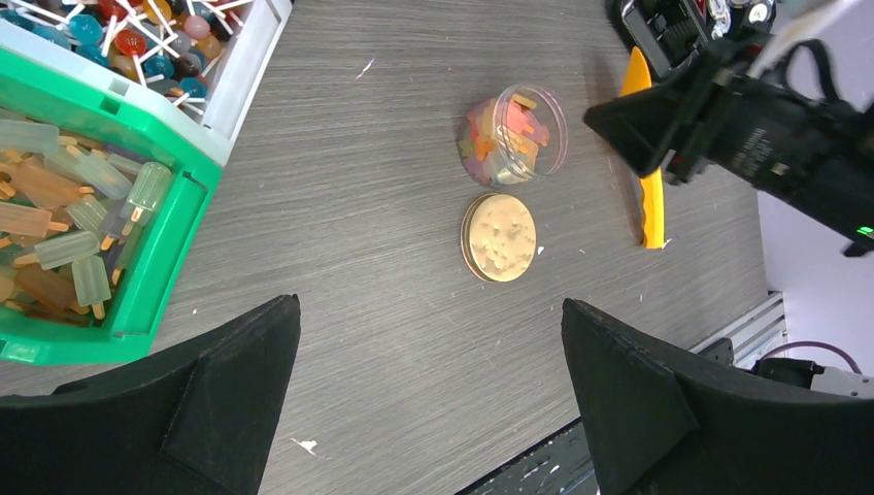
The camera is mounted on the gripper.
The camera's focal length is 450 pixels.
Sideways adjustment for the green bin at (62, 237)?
0.19 meters to the left
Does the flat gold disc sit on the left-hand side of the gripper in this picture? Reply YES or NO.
NO
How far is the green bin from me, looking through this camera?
approx. 0.23 meters
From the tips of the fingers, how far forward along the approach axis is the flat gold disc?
approx. 0.19 meters
